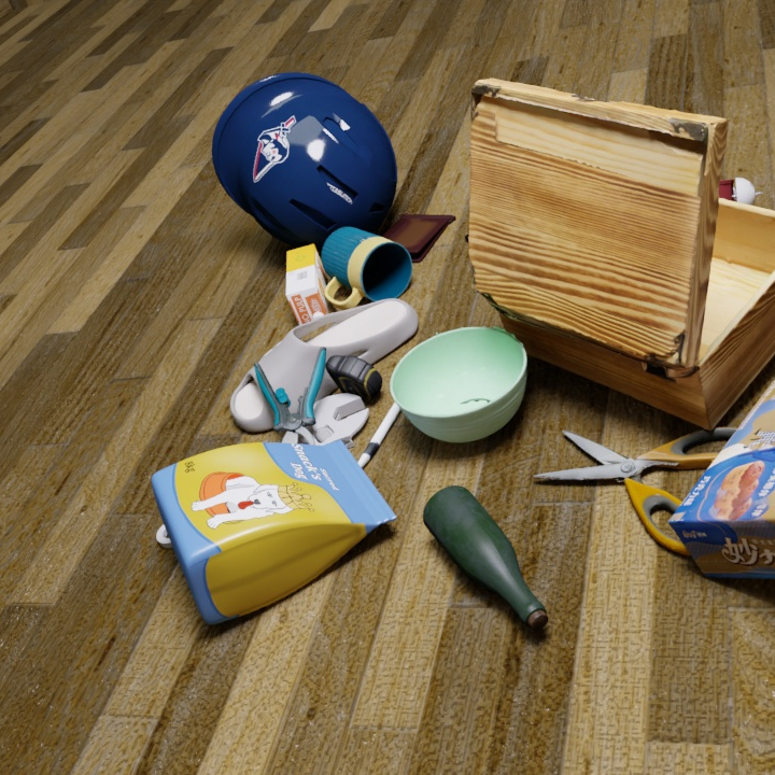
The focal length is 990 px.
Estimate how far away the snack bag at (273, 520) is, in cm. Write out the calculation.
Edges: (176, 556), (368, 476)
Real size ≈ 21.0 cm
Size in the image = √((368 − 176)² + (556 − 476)²) = 208 px
Distance from the camera = focal length × real size ÷ size in the image = 990 × 21.0 ÷ 208 = 100.0 cm
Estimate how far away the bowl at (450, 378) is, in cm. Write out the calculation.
Edges: (389, 385), (526, 385)
Real size ≈ 14.9 cm
Size in the image = 526 − 389 = 137 px
Distance from the camera = focal length × real size ÷ size in the image = 990 × 14.9 ÷ 137 = 107.7 cm
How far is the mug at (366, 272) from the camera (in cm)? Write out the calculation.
Edges: (321, 260), (412, 261)
Real size ≈ 12.4 cm
Size in the image = √((412 − 321)² + (261 − 260)²) = 91 px
Distance from the camera = focal length × real size ÷ size in the image = 990 × 12.4 ÷ 91 = 134.9 cm
